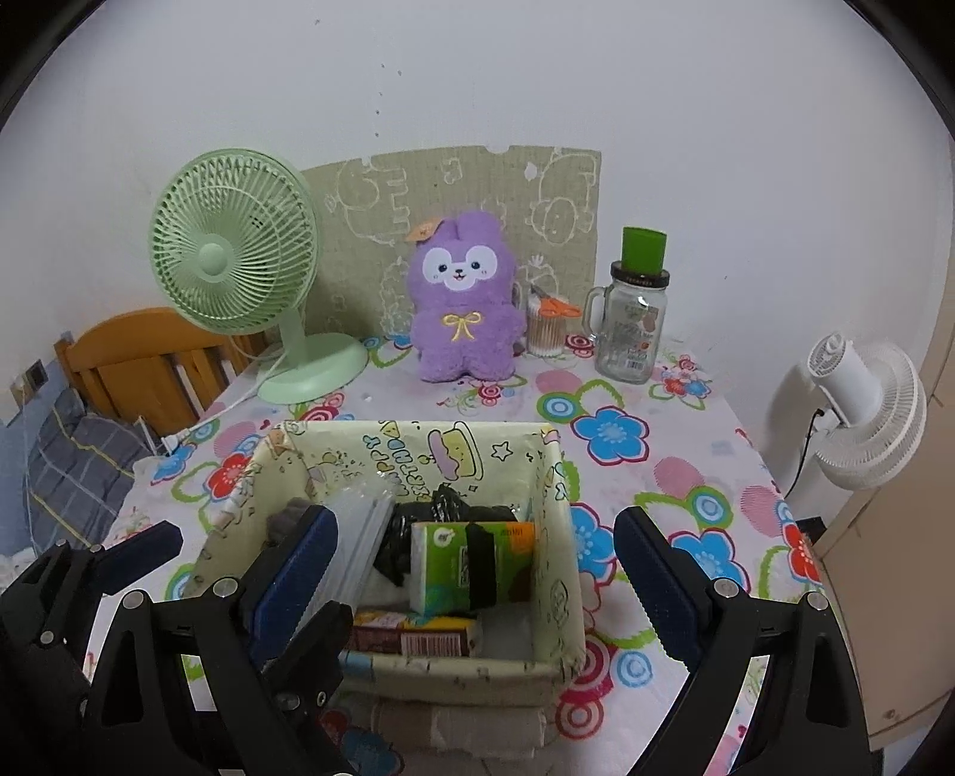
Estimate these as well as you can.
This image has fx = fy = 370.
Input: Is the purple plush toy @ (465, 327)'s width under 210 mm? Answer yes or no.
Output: yes
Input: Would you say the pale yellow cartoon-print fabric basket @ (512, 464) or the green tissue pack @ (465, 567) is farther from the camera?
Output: pale yellow cartoon-print fabric basket
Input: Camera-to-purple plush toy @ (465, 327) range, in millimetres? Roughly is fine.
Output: 420
